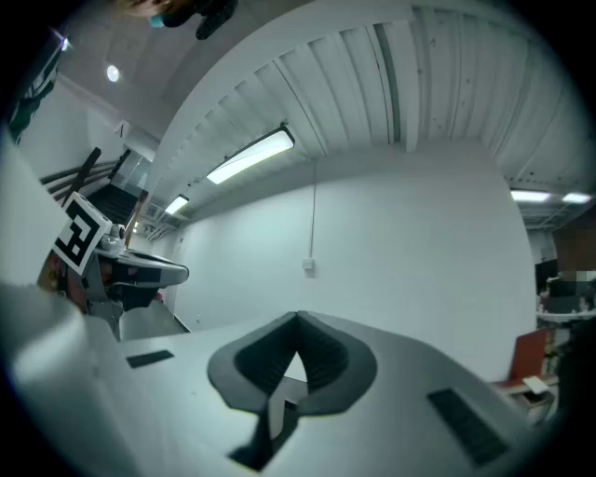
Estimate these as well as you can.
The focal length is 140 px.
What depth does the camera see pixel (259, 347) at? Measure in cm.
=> Approximately 6.7cm
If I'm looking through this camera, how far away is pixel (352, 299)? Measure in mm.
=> Approximately 921mm
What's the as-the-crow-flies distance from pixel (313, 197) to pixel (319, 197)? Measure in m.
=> Approximately 0.072m
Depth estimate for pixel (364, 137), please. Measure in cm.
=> Approximately 119.6cm
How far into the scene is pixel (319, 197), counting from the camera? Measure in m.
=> Approximately 1.349m
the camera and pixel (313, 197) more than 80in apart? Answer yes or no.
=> No
